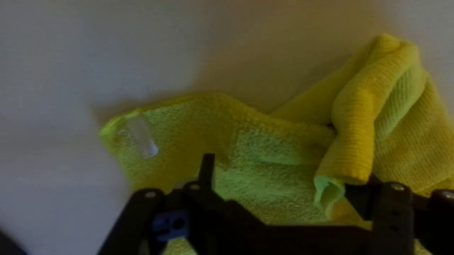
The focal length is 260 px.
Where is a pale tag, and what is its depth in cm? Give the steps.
Position in the image: (143, 136)
Edge pixels: (133, 117), (150, 157)
Size in the image = sqrt((150 - 133)^2 + (157 - 117)^2) = 43 px
Real size: about 3.9 cm
Distance from the camera = focal length * real size / size in the image = 260 * 3.9 / 43 = 23.6 cm
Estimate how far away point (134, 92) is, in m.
0.22
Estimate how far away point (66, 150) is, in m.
0.27
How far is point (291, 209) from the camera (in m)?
0.20
